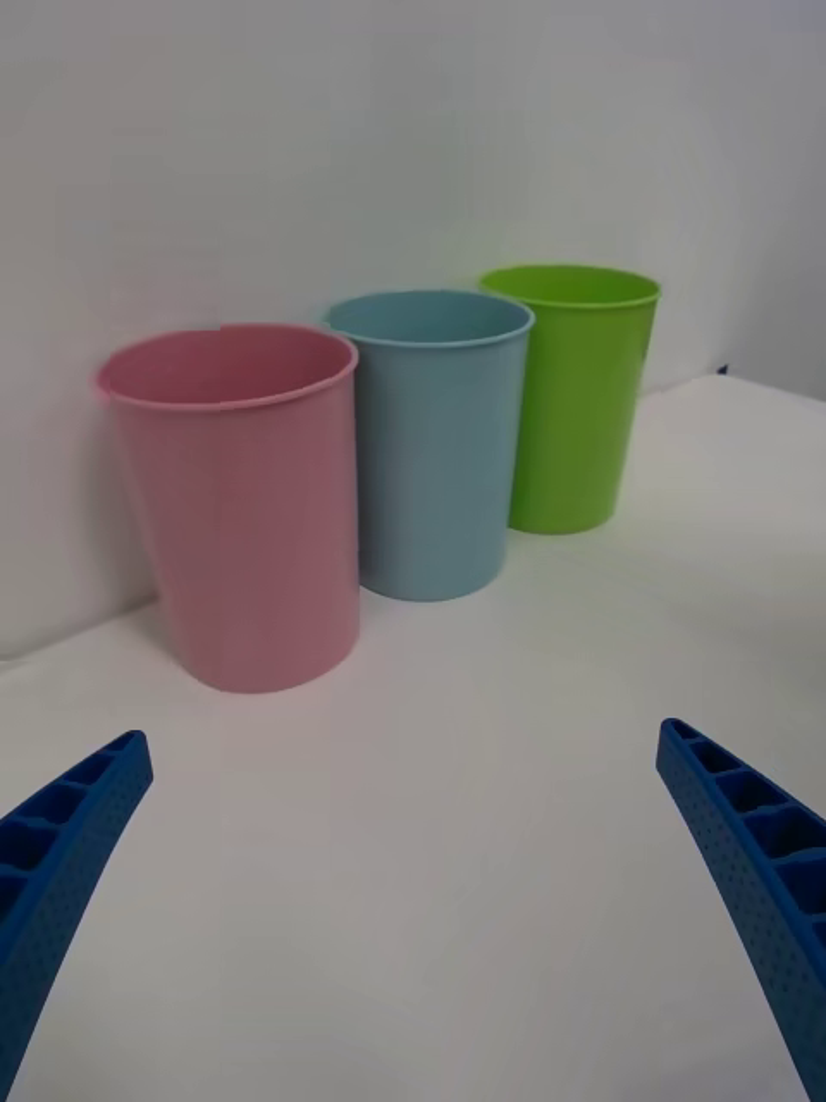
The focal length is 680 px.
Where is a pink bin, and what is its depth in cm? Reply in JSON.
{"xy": [240, 508], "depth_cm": 40.7}
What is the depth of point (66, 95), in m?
0.393
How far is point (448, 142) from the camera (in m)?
0.564
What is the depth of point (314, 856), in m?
0.385
